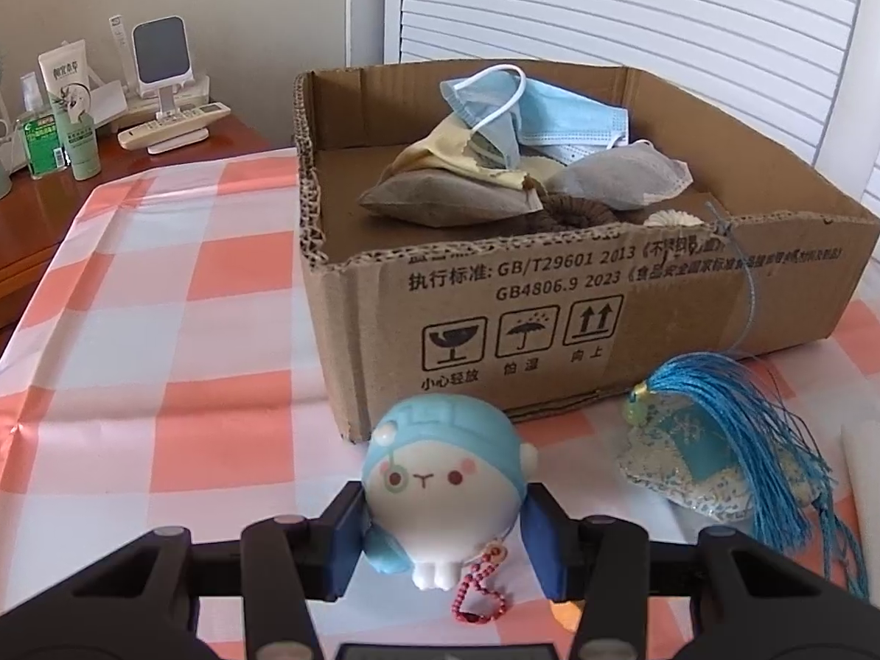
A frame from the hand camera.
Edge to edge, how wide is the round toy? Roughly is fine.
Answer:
Maybe 4 cm.
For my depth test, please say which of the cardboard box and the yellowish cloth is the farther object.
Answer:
The yellowish cloth, by depth.
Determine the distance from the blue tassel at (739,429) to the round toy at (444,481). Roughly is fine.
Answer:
10 cm or so.
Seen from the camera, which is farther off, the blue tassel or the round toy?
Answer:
It's the blue tassel.
